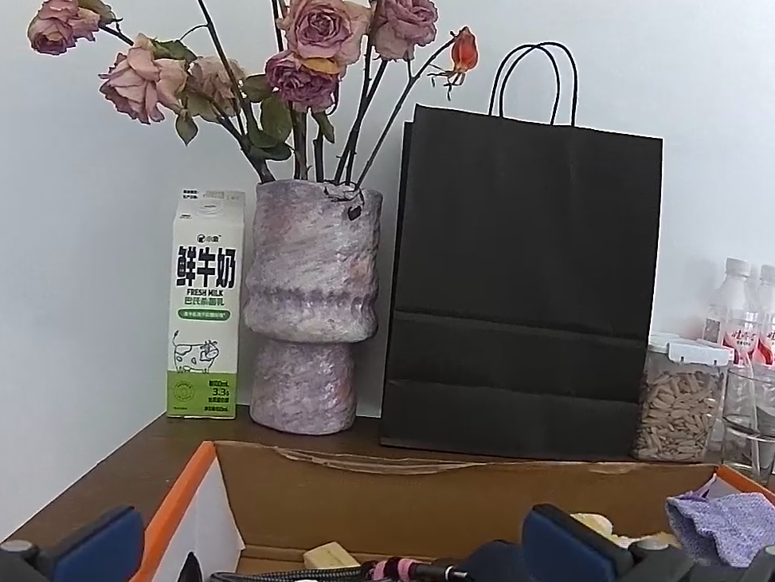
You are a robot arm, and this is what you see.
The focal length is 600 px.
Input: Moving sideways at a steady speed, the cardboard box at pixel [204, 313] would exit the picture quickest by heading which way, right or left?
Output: Left.
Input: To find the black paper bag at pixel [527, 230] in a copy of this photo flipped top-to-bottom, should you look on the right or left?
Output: Right.
